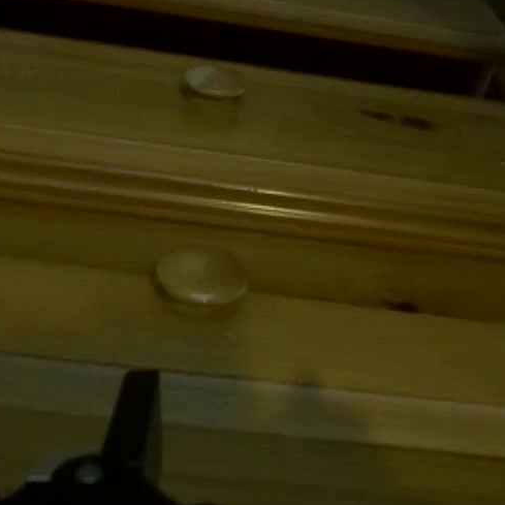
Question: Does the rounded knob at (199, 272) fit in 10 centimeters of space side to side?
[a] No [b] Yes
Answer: [b]

